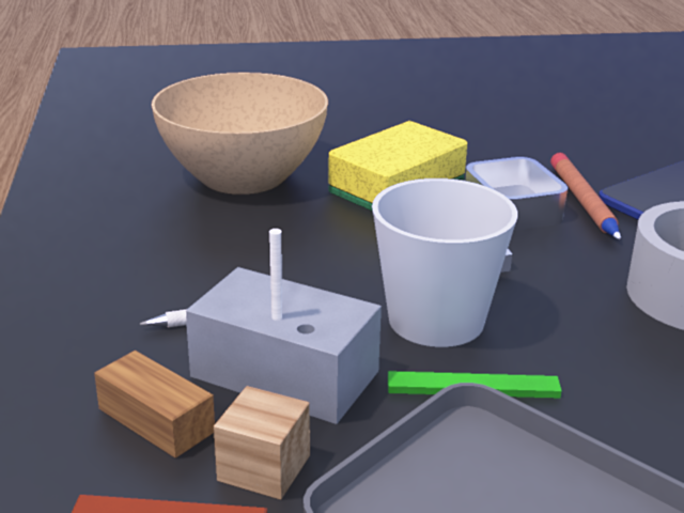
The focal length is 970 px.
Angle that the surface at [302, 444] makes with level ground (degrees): 90
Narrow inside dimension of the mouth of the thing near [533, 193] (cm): 5.2
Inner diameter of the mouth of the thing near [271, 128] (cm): 13.6
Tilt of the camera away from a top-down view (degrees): 61
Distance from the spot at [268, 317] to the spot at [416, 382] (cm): 9.3
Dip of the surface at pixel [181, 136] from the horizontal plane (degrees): 81
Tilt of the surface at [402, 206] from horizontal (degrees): 80
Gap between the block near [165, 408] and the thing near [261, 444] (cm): 1.9
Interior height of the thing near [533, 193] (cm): 2.3
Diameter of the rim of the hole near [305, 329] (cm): 1.0
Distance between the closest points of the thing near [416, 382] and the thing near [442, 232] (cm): 3.3
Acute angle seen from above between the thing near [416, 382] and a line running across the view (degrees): 2
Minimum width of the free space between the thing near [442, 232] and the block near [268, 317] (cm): 3.1
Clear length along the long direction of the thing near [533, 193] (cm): 6.2
